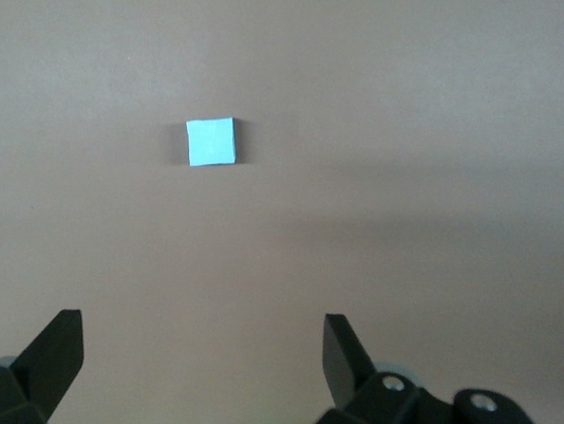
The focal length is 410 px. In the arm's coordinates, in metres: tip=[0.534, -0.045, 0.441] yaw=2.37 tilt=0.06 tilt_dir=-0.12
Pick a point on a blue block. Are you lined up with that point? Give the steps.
Blue block: pixel (210, 135)
Going straight down, the gripper lands at: (237, 186)
Offset right in the picture ≈ -0.032 m
Offset up in the picture ≈ 0.076 m
Picture right, in the arm's axes = (cos(yaw), sin(yaw)) = (cos(2.37), sin(2.37)) = (-0.717, 0.697)
Picture up, in the arm's axes = (-sin(yaw), cos(yaw)) = (-0.697, -0.717)
Move = offset right × picture right + offset up × picture up = -0.032 × (-0.717, 0.697) + 0.076 × (-0.697, -0.717) = (-0.030, -0.077) m
New position = tip + move = (0.534, -0.045) + (-0.030, -0.077) = (0.504, -0.122) m
Length of the move = √((-0.030)² + (-0.077)²) = 0.083 m
Lined up (within 0.02 m)? 0.083 ≥ 0.02, so no
